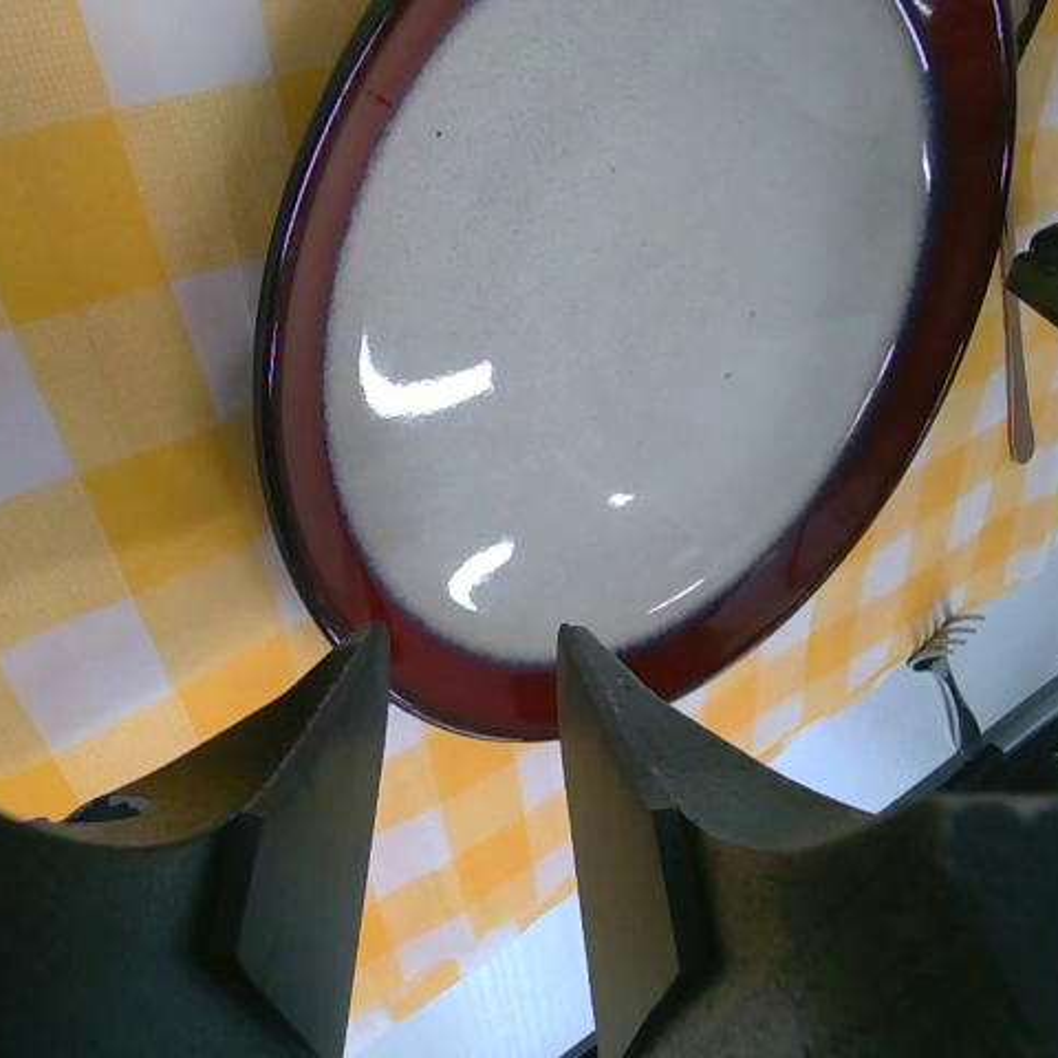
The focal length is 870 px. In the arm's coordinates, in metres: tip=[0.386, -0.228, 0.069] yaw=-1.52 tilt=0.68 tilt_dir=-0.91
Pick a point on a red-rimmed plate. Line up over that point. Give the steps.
Red-rimmed plate: at (629, 276)
Going straight down, the gripper lands at: (367, 548)
Offset right in the image ≈ 0.064 m
Offset up in the image ≈ 0.048 m
Image right, in the arm's axes = (cos(yaw), sin(yaw)) = (cos(-1.52), sin(-1.52)) = (0.051, -0.999)
Image up, in the arm's axes = (-sin(yaw), cos(yaw)) = (0.999, 0.051)
Move = offset right × image right + offset up × image up = 0.064 × (0.051, -0.999) + 0.048 × (0.999, 0.051) = (0.051, -0.061) m
Goal = tip + move = (0.386, -0.228) + (0.051, -0.061) = (0.437, -0.289) m
Length of the move = √(0.051² + (-0.061)²) = 0.080 m
Lined up to begin with (within 0.02 m)? 0.080 ≥ 0.02, so no
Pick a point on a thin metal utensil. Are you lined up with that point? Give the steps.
Thin metal utensil: at (931, 660)
Going straight down, the gripper lands at: (367, 548)
Offset right in the image ≈ 0.263 m
Offset up in the image ≈ -0.141 m
Image right, in the arm's axes = (cos(yaw), sin(yaw)) = (cos(-1.52), sin(-1.52)) = (0.051, -0.999)
Image up, in the arm's axes = (-sin(yaw), cos(yaw)) = (0.999, 0.051)
Move = offset right × image right + offset up × image up = 0.263 × (0.051, -0.999) + (-0.141) × (0.999, 0.051) = (-0.127, -0.270) m
Goal = tip + move = (0.386, -0.228) + (-0.127, -0.270) = (0.259, -0.498) m
Length of the move = √((-0.127)² + (-0.270)²) = 0.298 m
Lined up (within 0.02 m)? 0.298 ≥ 0.02, so no
